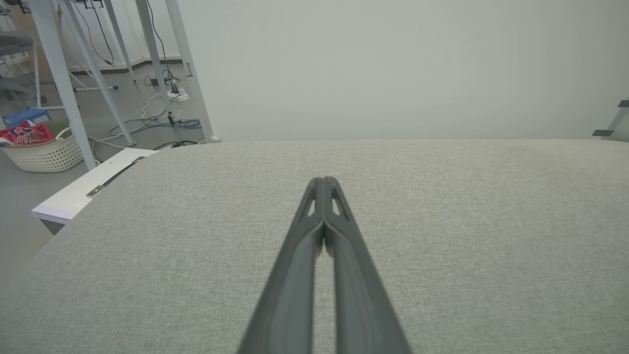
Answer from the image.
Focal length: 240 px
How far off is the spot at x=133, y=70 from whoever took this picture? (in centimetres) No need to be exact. Looks like 246 cm.
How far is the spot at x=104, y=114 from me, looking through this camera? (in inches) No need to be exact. 62 in.
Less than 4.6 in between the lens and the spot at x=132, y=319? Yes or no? No
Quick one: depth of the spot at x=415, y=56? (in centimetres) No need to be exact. The spot at x=415, y=56 sits about 57 cm away.
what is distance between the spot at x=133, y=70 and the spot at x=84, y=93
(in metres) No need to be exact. Somewhere around 0.59 m.
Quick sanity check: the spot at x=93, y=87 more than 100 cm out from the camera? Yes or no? Yes
